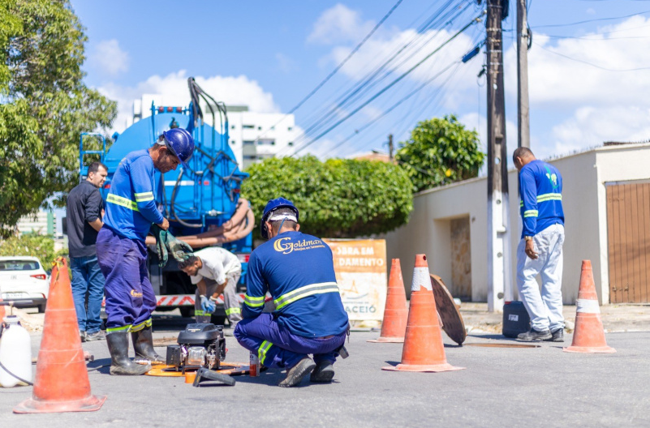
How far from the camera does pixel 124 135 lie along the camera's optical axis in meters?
11.8

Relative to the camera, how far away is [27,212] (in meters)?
22.3

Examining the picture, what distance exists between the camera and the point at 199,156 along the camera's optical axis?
1158 cm

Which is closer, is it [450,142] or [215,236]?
[215,236]

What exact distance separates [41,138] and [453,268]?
40.1 feet

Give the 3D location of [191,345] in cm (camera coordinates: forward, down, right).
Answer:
(634, 105, -106)

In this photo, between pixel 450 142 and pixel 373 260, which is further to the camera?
pixel 450 142

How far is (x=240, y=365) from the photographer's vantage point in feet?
22.1

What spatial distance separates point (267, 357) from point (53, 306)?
1.63m

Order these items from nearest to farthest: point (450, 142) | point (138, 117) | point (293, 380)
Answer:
point (293, 380) < point (138, 117) < point (450, 142)

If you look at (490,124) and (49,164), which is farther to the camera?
(49,164)

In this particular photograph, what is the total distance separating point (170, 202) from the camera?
11.1 m

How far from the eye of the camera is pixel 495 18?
14827mm

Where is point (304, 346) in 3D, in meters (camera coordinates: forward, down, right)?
(5.61, 0.93, -0.14)

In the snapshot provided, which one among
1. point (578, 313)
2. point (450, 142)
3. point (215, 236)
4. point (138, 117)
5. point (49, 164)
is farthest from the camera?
point (450, 142)

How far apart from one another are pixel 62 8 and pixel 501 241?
1373 centimetres

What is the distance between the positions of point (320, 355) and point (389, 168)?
20.7 meters

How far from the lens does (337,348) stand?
588 cm

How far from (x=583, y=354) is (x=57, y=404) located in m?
4.95

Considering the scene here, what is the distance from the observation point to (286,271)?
568cm

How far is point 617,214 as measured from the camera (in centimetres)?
1544

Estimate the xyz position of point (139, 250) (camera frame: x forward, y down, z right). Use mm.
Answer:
(6667, 309, -1555)

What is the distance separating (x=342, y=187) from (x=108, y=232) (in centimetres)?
1900
